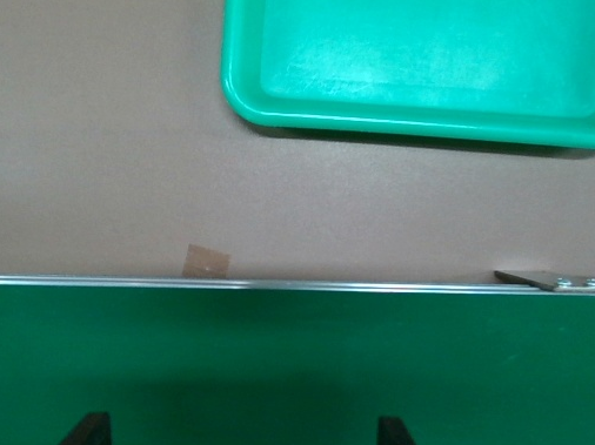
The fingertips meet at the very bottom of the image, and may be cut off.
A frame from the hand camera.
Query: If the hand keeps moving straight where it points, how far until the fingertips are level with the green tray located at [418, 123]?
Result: Around 11.3 cm
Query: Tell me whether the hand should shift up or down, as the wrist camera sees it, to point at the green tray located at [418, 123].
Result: Up
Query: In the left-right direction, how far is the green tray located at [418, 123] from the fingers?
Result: 9.3 cm right
